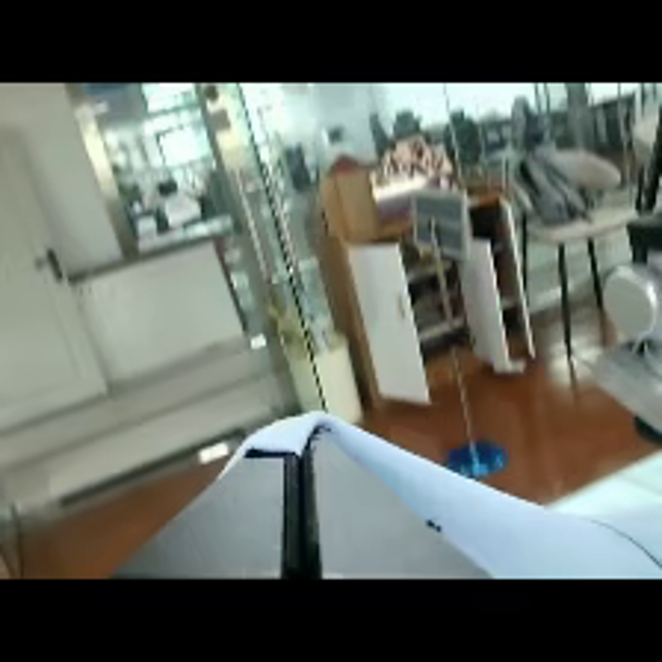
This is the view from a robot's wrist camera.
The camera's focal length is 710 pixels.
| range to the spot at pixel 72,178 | 2.89 m. |
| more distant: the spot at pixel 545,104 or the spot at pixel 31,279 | The spot at pixel 545,104. |
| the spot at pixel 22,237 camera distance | 2.88 m. |
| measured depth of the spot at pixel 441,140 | 3.31 m. |
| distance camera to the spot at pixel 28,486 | 2.97 m. |
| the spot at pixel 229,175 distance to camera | 3.07 m. |
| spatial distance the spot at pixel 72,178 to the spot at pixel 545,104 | 2.20 m. |
